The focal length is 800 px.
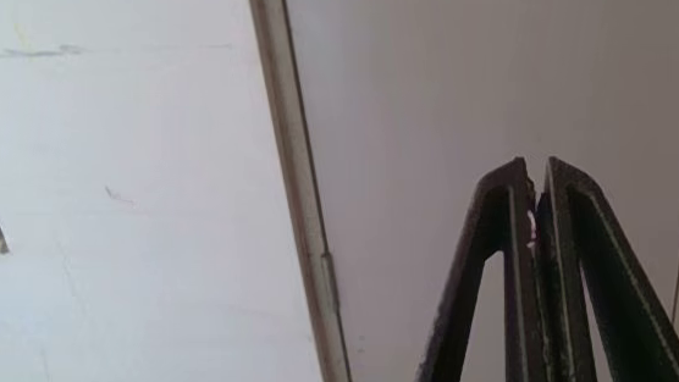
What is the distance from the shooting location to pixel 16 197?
1.204 meters

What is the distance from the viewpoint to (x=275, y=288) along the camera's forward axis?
1.213 meters

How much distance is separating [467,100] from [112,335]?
0.686m

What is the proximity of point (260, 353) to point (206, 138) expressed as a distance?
38.6cm

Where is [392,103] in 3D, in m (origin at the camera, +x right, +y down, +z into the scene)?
(0.072, -0.113, 1.042)

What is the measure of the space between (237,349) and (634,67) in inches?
29.32

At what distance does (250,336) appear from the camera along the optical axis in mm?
1272

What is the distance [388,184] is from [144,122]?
0.331 m

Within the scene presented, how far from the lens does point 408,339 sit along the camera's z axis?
1.257 meters

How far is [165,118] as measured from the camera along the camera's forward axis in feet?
3.560

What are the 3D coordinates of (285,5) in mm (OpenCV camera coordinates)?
(-61, -225, 998)

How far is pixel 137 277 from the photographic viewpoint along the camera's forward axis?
1248 mm

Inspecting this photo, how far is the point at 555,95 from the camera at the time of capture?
39.11 inches

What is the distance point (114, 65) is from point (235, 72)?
0.502 ft

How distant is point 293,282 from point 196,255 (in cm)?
14.6

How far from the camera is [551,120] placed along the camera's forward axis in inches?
39.90

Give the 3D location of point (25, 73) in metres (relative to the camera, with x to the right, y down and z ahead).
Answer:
(-0.392, -0.147, 1.087)

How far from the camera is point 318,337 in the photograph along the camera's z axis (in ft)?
4.105
